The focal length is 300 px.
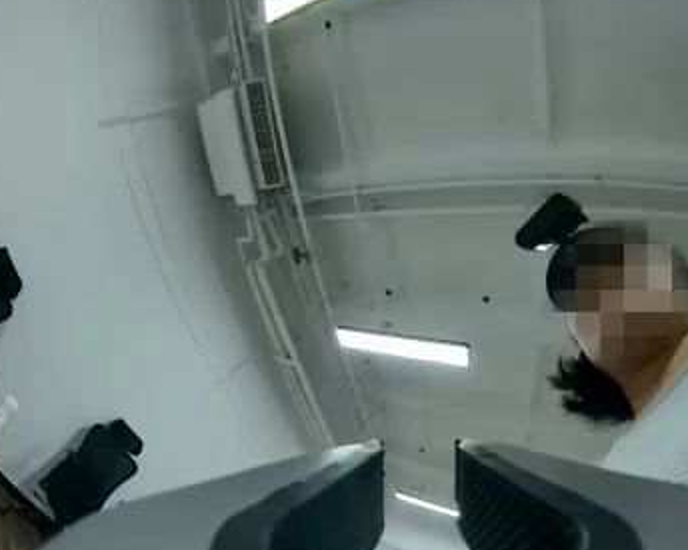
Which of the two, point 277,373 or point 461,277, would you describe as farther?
point 277,373

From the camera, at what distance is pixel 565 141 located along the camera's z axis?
1.56m

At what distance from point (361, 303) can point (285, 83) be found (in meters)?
2.38

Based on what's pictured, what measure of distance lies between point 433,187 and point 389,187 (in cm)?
38.3

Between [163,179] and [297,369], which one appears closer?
[163,179]

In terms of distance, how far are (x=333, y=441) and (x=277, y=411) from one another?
82.1 centimetres

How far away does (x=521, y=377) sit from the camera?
2.60 m

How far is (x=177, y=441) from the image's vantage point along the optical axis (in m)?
2.72

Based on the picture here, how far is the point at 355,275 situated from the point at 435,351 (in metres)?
1.43

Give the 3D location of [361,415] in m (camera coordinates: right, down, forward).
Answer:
(0.197, 2.129, 4.334)

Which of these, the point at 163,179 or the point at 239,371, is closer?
the point at 163,179

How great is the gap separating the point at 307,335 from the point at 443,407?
1.94m

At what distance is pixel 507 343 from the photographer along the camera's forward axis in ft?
8.32

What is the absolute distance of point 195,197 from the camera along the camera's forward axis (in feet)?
9.42

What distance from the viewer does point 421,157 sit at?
2224 mm

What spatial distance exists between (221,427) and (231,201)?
2414 millimetres

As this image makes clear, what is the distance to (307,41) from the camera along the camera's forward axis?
2311 mm

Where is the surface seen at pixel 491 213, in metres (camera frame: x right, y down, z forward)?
(1.091, -0.489, 2.070)

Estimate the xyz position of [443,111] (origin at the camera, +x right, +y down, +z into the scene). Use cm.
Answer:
(66.9, -121.3, 196.9)

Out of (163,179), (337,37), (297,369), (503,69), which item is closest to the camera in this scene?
(503,69)

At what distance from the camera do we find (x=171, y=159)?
103.70 inches

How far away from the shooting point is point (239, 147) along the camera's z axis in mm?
2417

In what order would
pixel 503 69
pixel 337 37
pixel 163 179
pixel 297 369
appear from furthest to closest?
1. pixel 297 369
2. pixel 163 179
3. pixel 337 37
4. pixel 503 69
